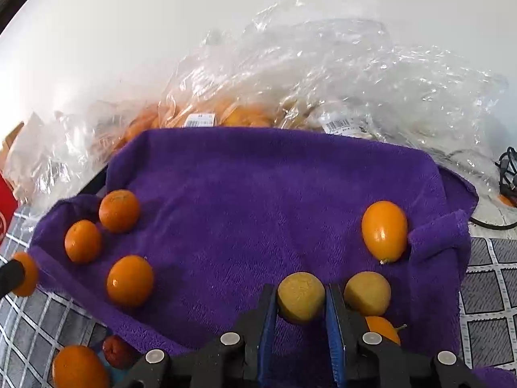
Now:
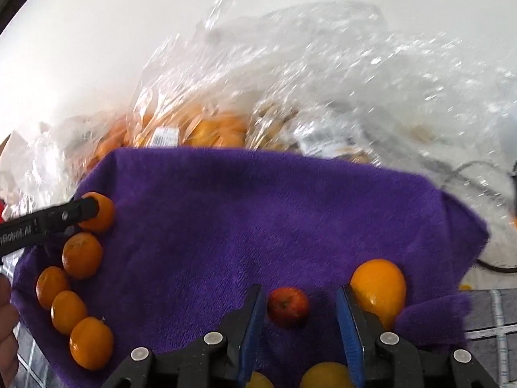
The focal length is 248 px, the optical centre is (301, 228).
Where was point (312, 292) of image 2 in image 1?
[339, 234]
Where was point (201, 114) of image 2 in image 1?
[236, 103]
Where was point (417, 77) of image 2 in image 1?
[415, 81]
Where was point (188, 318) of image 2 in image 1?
[233, 254]
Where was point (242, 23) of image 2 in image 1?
[271, 30]
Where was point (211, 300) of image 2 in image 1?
[255, 239]
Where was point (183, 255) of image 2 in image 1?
[225, 208]
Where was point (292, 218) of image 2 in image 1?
[320, 182]
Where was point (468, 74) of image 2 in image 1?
[456, 77]
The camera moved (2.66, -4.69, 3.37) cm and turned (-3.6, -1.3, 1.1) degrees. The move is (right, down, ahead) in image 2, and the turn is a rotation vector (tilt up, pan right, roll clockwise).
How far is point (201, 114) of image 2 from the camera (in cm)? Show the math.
Match in image 1: (236, 103)
Lens distortion: too large to triangulate
Depth: about 23.6 cm
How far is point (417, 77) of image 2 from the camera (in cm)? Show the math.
Match in image 1: (415, 81)
Lens distortion: too large to triangulate
Depth: about 17.5 cm
